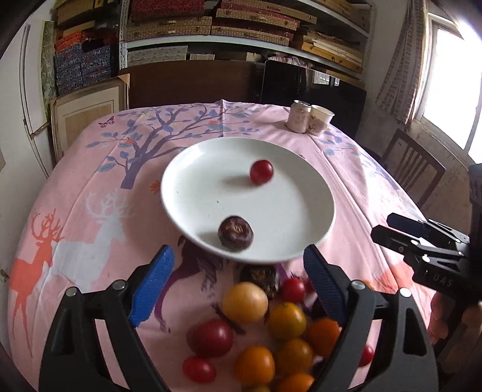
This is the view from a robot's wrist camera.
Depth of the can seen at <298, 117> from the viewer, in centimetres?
48.1 cm.
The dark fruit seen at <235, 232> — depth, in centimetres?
The depth is 20.5 cm.
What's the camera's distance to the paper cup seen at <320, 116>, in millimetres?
The paper cup seen at <320, 116> sits about 470 mm away.
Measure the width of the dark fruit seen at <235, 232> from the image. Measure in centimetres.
I'd estimate 3.8 cm.
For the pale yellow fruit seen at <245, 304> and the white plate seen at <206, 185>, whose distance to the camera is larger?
The more distant is the white plate.
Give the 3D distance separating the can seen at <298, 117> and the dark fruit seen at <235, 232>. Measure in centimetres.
The distance is about 42.6 cm.
